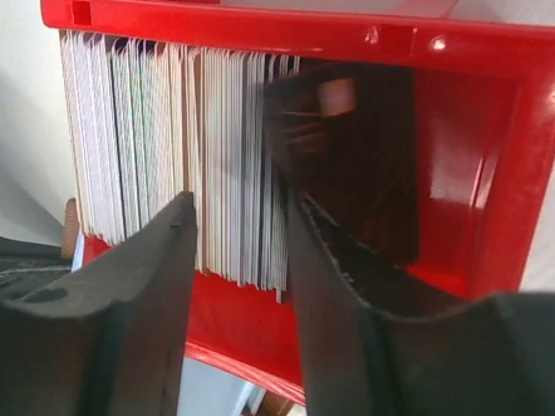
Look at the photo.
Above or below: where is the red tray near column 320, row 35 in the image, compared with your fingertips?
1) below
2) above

2)

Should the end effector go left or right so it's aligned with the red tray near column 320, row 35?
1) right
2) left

1)

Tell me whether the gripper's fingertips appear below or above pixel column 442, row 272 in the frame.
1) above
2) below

1)

